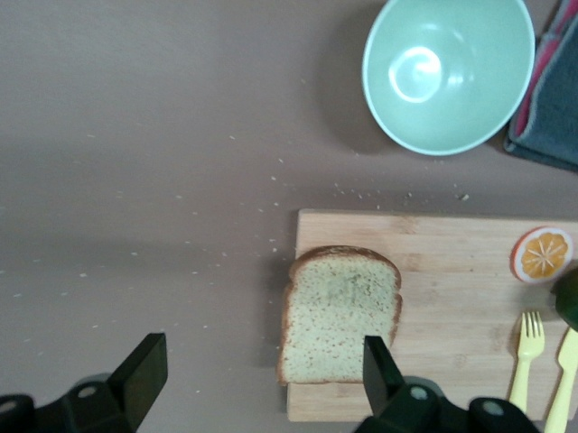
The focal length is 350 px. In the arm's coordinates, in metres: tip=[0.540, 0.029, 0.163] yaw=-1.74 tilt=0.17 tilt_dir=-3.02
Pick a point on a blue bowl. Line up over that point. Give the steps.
Blue bowl: at (448, 63)
Going straight down, the gripper lands at: (268, 232)
Gap right in the picture ~ 0.145 m
Gap up in the picture ~ 0.144 m
Picture right, in the arm's axes = (cos(yaw), sin(yaw)) = (cos(-1.74), sin(-1.74)) = (-0.168, -0.986)
Picture up, in the arm's axes = (-sin(yaw), cos(yaw)) = (0.986, -0.168)
Move = gap right * picture right + gap up * picture up = 0.145 * (-0.168, -0.986) + 0.144 * (0.986, -0.168) = (0.118, -0.167) m
Target = tip + move = (0.540, 0.029) + (0.118, -0.167) = (0.658, -0.138) m
Length of the move = sqrt(0.118**2 + (-0.167)**2) = 0.204 m
Lined up to begin with (within 0.02 m)? 0.204 >= 0.02, so no
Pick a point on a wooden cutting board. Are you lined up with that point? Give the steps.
Wooden cutting board: at (464, 299)
Going straight down, the gripper lands at: (268, 232)
Gap right in the picture ~ 0.190 m
Gap up in the picture ~ -0.070 m
Picture right, in the arm's axes = (cos(yaw), sin(yaw)) = (cos(-1.74), sin(-1.74)) = (-0.168, -0.986)
Picture up, in the arm's axes = (-sin(yaw), cos(yaw)) = (0.986, -0.168)
Move = gap right * picture right + gap up * picture up = 0.190 * (-0.168, -0.986) + (-0.070) * (0.986, -0.168) = (-0.101, -0.176) m
Target = tip + move = (0.540, 0.029) + (-0.101, -0.176) = (0.439, -0.147) m
Length of the move = sqrt((-0.101)**2 + (-0.176)**2) = 0.203 m
Lined up (within 0.02 m)? 0.203 >= 0.02, so no
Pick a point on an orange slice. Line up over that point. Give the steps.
Orange slice: at (543, 253)
Going straight down, the gripper lands at: (268, 232)
Gap right in the picture ~ 0.256 m
Gap up in the picture ~ -0.020 m
Picture right, in the arm's axes = (cos(yaw), sin(yaw)) = (cos(-1.74), sin(-1.74)) = (-0.168, -0.986)
Picture up, in the arm's axes = (-sin(yaw), cos(yaw)) = (0.986, -0.168)
Move = gap right * picture right + gap up * picture up = 0.256 * (-0.168, -0.986) + (-0.020) * (0.986, -0.168) = (-0.063, -0.249) m
Target = tip + move = (0.540, 0.029) + (-0.063, -0.249) = (0.477, -0.220) m
Length of the move = sqrt((-0.063)**2 + (-0.249)**2) = 0.257 m
Lined up to begin with (within 0.02 m)? 0.257 >= 0.02, so no
